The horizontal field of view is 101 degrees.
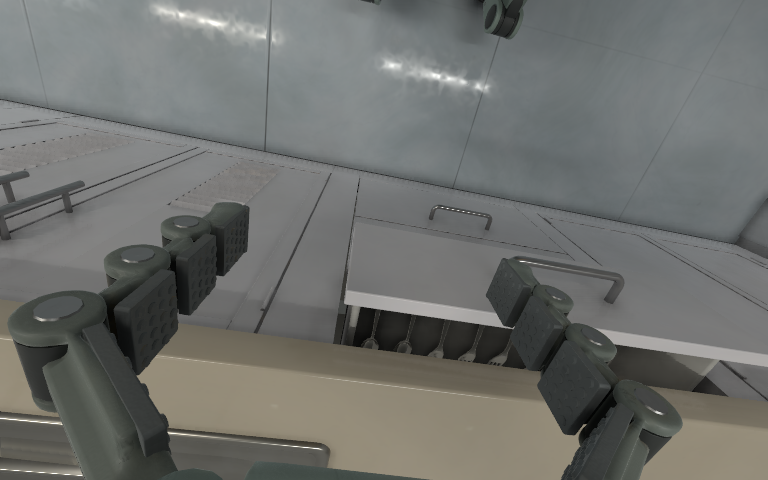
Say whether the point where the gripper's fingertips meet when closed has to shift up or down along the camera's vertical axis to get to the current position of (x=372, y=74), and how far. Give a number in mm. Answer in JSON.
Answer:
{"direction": "up", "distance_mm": 474}

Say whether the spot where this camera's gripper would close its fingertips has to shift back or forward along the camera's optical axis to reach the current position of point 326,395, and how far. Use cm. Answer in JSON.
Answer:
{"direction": "forward", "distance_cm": 14.8}

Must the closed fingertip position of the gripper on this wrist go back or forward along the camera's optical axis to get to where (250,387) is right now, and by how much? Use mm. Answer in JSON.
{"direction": "forward", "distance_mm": 141}

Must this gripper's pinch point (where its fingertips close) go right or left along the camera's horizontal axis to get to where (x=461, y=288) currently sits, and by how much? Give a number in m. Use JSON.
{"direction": "right", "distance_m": 0.087}

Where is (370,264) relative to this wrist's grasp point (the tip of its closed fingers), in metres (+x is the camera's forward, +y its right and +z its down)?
(0.201, -0.011, 0.021)

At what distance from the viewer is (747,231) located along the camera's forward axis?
1140mm

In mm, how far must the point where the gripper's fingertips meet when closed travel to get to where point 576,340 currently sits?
85

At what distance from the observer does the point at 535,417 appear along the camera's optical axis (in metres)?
0.320

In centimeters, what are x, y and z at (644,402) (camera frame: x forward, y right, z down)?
(8.3, 6.8, 4.2)

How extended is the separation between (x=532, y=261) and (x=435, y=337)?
22.4 cm

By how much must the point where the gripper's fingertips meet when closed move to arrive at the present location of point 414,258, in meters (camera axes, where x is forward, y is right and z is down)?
(0.235, 0.040, 0.016)

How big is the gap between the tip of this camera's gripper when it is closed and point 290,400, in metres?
0.224

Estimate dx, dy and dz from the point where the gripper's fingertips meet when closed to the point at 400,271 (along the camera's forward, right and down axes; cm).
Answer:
(20.1, 2.2, 2.8)

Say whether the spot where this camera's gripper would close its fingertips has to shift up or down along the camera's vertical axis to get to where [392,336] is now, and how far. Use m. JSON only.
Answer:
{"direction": "down", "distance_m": 0.148}

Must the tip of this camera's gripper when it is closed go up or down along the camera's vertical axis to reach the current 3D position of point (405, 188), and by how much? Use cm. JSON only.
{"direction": "up", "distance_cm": 15.8}

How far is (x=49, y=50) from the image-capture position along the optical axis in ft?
2.810

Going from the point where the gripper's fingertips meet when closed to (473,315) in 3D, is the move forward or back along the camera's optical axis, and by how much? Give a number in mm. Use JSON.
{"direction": "forward", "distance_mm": 167}

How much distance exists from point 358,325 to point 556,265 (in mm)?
293

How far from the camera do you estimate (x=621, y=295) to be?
411mm

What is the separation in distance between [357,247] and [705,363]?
473 mm
